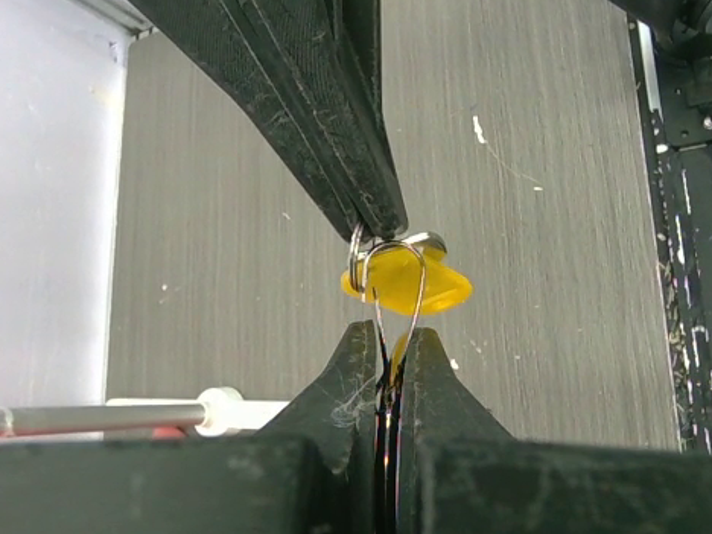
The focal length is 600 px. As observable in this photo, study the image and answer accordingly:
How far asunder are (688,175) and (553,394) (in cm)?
22.0

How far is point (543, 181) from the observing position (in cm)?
55.0

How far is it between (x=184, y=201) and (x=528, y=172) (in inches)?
18.24

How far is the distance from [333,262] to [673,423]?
0.37m

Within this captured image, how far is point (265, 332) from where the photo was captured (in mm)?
696

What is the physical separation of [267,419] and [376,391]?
574 millimetres

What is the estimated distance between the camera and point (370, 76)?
137mm

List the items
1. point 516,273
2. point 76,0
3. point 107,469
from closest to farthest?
point 107,469, point 516,273, point 76,0

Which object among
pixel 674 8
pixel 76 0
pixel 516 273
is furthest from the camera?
pixel 76 0

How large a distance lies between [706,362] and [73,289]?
0.77 m

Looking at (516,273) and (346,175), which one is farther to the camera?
(516,273)

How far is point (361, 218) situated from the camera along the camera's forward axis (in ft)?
0.41

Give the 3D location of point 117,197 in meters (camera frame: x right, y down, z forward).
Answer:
(-0.343, -0.101, 0.884)

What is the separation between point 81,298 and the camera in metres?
0.85

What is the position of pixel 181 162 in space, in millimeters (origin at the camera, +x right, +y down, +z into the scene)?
(-235, -142, 823)

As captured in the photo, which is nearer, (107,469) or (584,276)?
(107,469)

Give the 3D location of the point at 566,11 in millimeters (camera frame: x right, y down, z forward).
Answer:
(206, -250, 567)

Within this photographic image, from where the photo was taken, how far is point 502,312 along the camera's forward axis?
21.65 inches

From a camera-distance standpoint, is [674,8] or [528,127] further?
[528,127]

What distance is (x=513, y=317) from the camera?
1.784 feet

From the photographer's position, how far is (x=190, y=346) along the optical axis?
2.476 feet

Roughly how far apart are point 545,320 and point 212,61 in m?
0.47

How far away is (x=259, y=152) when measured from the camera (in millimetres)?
750
